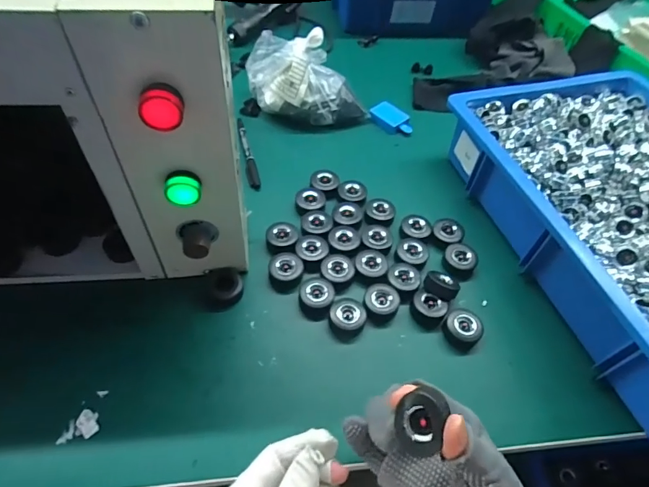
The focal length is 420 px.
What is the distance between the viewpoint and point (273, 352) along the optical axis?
0.422 metres

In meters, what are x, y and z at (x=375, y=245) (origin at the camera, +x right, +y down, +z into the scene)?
(0.059, 0.002, 0.482)

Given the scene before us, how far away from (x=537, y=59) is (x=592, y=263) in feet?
1.484

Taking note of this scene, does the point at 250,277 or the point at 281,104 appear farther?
the point at 281,104

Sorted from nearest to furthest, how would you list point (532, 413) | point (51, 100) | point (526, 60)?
1. point (51, 100)
2. point (532, 413)
3. point (526, 60)

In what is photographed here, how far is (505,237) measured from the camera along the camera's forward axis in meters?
0.505

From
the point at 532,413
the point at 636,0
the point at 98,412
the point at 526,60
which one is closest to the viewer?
the point at 98,412

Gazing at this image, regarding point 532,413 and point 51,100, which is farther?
point 532,413

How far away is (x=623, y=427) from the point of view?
390mm

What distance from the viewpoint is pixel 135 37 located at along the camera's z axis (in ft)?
0.813

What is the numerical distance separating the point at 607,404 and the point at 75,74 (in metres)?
0.517

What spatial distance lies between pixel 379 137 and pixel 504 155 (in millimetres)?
204

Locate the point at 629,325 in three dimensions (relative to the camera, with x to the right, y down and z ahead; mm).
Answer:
(256, 69, 353)

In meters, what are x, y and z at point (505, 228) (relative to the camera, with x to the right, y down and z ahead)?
(0.217, -0.018, 0.505)

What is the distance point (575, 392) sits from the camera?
41.2 centimetres

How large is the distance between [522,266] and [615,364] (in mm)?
129

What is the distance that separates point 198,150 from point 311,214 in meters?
0.201

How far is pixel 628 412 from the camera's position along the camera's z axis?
1.283 feet

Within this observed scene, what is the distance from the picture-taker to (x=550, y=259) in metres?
0.438

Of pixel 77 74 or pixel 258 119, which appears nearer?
pixel 77 74

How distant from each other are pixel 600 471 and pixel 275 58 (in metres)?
0.731

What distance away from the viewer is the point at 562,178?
1.561 ft

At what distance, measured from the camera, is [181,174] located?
338mm
